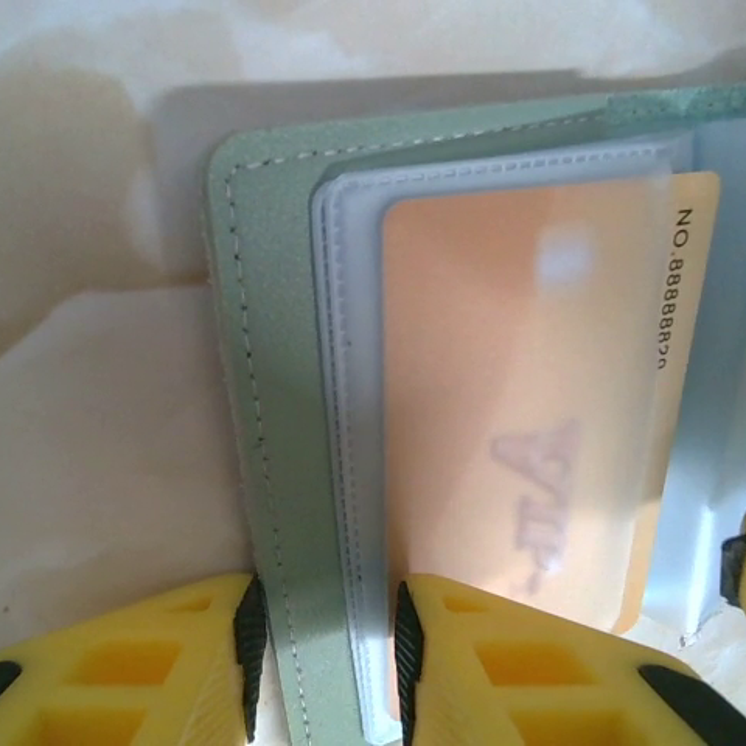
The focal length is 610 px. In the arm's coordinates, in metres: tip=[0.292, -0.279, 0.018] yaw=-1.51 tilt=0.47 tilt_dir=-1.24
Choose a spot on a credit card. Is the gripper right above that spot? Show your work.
Credit card: at (521, 404)
Spot straight below the gripper: (329, 601)
Offset right in the picture ≈ 0.028 m
Offset up in the picture ≈ 0.030 m
Picture right, in the arm's axes = (cos(yaw), sin(yaw)) = (cos(-1.51), sin(-1.51)) = (0.061, -0.998)
Picture up, in the arm's axes = (-sin(yaw), cos(yaw)) = (0.998, 0.061)
Move = offset right × picture right + offset up × picture up = 0.028 × (0.061, -0.998) + 0.030 × (0.998, 0.061) = (0.032, -0.026) m
Target = tip + move = (0.292, -0.279) + (0.032, -0.026) = (0.324, -0.305) m
Distance to move = √(0.032² + (-0.026)²) = 0.041 m
Lined up (within 0.02 m)? 0.041 ≥ 0.02, so no
